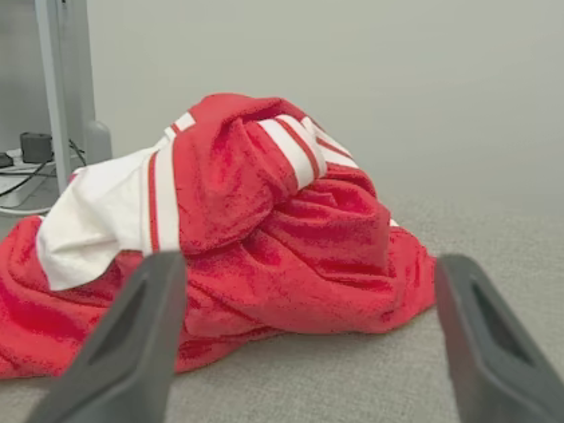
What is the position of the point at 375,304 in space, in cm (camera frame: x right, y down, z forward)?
(4.4, 4.4, 30.5)

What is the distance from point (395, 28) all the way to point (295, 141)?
0.539 meters

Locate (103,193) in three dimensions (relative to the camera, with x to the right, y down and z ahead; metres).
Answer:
(-0.081, -0.008, 0.306)

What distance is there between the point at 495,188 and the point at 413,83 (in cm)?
16.4

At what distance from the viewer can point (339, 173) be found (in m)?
0.324

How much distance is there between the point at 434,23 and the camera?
0.759 meters

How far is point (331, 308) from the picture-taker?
294 millimetres

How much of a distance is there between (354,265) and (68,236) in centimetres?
13.0

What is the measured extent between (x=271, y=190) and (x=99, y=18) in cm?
75.6

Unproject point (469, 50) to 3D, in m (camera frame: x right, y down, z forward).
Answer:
(0.218, -0.187, 0.754)

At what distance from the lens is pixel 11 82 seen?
198.1cm

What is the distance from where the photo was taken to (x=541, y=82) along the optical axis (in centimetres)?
73.3

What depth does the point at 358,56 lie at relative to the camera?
0.813m

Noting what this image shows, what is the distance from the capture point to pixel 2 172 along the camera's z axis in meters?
1.483

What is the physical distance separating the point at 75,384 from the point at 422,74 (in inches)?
29.82

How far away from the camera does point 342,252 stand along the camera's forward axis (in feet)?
0.983

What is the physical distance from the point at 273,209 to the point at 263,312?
0.151ft

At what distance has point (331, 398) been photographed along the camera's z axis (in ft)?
0.957
